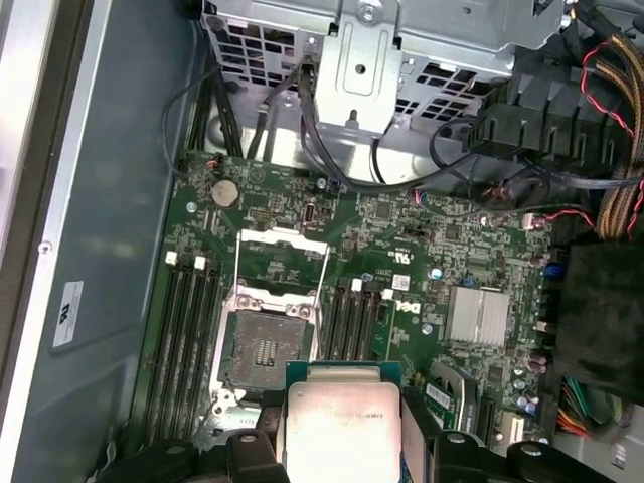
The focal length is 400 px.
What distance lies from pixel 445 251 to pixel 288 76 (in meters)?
0.181

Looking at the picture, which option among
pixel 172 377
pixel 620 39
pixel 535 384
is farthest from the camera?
pixel 535 384

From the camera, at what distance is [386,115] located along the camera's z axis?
0.236 metres

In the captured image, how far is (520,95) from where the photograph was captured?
0.249 metres

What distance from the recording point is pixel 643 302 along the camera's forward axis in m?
0.232

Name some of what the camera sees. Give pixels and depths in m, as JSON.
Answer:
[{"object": "cpu", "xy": [342, 427], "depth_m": 0.147}]

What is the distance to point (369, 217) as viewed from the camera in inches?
12.39

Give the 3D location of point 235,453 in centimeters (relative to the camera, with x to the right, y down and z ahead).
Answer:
(-2.1, 5.1, 9.7)

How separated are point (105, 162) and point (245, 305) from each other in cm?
14.5

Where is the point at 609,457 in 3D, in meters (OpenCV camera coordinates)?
(0.193, 0.141, 0.264)

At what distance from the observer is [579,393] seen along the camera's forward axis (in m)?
0.284

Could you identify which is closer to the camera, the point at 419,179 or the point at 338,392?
the point at 338,392

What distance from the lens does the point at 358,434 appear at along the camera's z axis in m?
0.147

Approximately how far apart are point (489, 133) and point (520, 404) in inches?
8.29

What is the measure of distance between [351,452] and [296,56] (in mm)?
238

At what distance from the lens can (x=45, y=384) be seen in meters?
0.175

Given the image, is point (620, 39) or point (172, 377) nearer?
point (620, 39)

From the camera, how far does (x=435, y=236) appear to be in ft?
1.044
